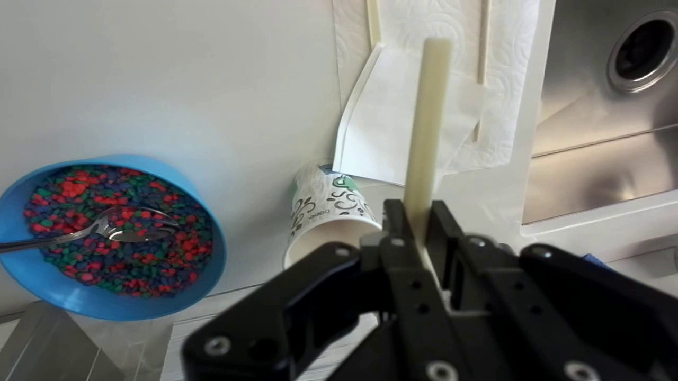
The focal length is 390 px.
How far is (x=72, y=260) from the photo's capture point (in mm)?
353

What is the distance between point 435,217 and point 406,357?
0.085 metres

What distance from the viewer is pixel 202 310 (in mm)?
466

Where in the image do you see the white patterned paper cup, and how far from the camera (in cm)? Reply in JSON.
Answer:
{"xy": [331, 199], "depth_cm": 31.5}

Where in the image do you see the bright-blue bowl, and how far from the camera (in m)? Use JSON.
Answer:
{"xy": [214, 254], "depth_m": 0.373}

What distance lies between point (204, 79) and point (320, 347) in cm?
27.6

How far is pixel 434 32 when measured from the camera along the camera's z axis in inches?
13.09

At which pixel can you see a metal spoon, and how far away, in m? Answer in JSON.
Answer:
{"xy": [47, 242], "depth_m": 0.324}

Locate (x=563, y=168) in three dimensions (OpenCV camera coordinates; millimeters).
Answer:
(365, -40, 640)

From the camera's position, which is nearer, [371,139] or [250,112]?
[250,112]

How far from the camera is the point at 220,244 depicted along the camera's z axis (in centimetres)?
35.6

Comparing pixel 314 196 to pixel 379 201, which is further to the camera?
pixel 379 201

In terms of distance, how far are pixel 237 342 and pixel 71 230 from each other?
0.331 meters

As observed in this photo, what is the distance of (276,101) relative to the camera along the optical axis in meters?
0.345

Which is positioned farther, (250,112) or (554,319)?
(250,112)

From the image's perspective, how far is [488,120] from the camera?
389 mm

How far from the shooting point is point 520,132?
1.329 ft

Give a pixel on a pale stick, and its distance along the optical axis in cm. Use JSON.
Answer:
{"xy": [429, 116], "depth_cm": 14.3}

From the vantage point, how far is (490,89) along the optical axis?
1.214 feet

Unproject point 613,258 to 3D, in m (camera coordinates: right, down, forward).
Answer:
(0.373, 0.091, 0.534)

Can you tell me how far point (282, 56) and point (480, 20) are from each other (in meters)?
0.171
